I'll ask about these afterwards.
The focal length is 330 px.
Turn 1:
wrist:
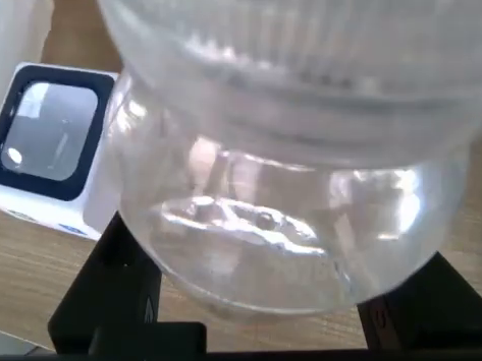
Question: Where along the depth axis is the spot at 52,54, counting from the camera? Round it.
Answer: around 33 cm

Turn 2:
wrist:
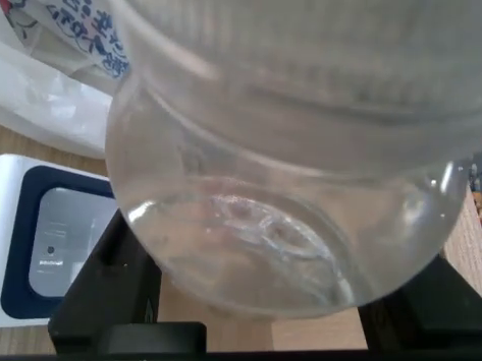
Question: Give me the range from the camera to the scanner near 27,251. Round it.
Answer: around 17 cm

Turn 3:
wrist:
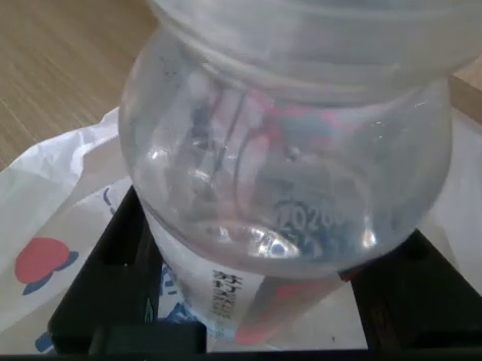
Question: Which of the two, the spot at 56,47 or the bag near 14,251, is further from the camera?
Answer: the spot at 56,47

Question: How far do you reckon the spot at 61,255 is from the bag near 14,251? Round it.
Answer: around 2 cm

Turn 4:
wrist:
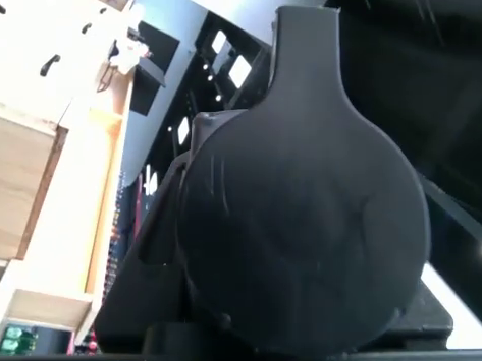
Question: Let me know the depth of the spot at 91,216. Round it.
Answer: around 101 cm

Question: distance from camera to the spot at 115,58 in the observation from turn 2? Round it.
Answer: around 34 cm

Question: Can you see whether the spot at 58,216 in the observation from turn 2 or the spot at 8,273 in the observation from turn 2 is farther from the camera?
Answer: the spot at 58,216 in the observation from turn 2

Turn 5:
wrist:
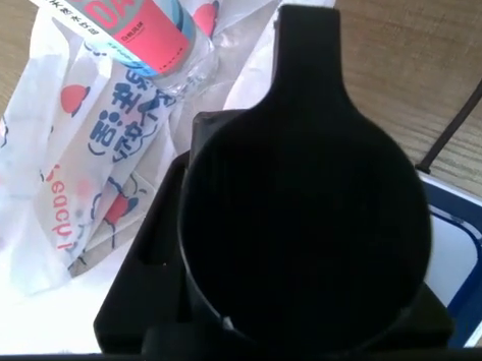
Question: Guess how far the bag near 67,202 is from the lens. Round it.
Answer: around 28 cm

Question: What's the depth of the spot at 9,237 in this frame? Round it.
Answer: around 25 cm

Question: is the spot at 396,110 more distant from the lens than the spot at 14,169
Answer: nope

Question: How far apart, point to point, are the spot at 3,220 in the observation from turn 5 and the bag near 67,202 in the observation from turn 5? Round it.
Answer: around 5 cm

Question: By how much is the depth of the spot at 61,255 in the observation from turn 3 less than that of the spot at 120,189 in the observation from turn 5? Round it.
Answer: 11 cm

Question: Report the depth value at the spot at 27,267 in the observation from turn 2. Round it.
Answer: around 17 cm

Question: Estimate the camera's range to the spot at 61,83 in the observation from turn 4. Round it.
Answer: around 65 cm

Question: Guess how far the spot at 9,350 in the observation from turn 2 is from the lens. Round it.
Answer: around 20 cm

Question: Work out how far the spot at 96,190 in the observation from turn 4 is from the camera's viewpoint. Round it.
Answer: around 112 cm

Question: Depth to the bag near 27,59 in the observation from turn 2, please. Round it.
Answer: around 19 cm

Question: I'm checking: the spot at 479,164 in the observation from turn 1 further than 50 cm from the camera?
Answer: nope

